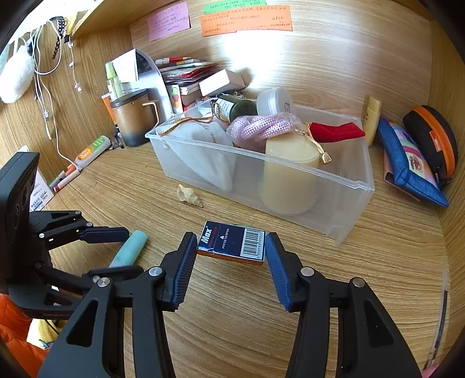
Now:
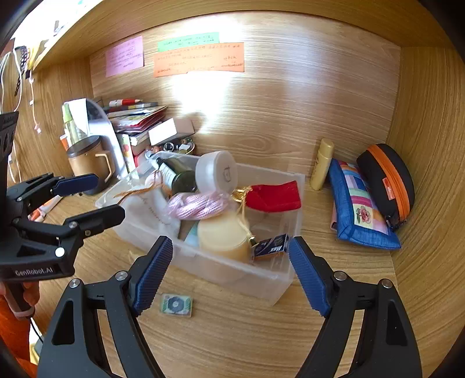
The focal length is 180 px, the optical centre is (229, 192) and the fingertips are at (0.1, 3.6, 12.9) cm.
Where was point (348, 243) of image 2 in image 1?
[402, 193]
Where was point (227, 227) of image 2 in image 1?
[297, 144]
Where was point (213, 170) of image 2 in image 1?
[275, 100]
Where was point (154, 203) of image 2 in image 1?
[214, 130]
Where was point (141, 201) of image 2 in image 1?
[201, 126]
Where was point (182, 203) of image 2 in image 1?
[248, 122]
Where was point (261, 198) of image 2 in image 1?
[325, 128]
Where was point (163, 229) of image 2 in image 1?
[220, 160]
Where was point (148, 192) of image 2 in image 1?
[206, 121]
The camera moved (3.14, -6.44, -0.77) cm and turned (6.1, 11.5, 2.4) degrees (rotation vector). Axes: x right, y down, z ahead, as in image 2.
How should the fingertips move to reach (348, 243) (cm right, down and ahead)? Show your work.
In image 1: (402, 193)
Lens distortion: too large to triangulate
Depth by eye ≈ 23.5 cm
Right of the camera ≈ 19.1 cm
Down from the camera ≈ 8.1 cm
From the fingertips = (right, down, depth) - fingertips = (19.1, 8.1, 23.5) - (0.1, 3.6, 12.9) = (19.0, 4.5, 10.6) cm
Between the fingers? no
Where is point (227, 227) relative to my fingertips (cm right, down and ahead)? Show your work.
In image 1: (297, 144)
Lens distortion: small
Without the rotation = (297, 144) rotated by (-6.1, -11.5, -2.4) degrees = (256, 164)
Shift in y = 164 - 227 = -63 px
Pixels from centre = 164 - 192 = -28 px
Depth = (focal length * move down - pixels from centre * move ahead) / shift = (180 * (-6.44) - (-28) * (-0.77)) / (-63) = (-1159.2 - 21.56) / (-63) = -1180.76 / (-63) = 18.7 cm
Right of the camera = (x - centre x) * depth / focal length = (227 - 229) * 18.7 / 180 = -0.2 cm
Down from the camera = (y - centre y) * depth / focal length = (227 - 192) * 18.7 / 180 = 3.6 cm
From the fingertips = (right, down, depth) - fingertips = (-0.2, 3.6, 18.7) - (0.1, 3.6, 12.9) = (-0.3, 0.0, 5.8) cm
Between the fingers? no
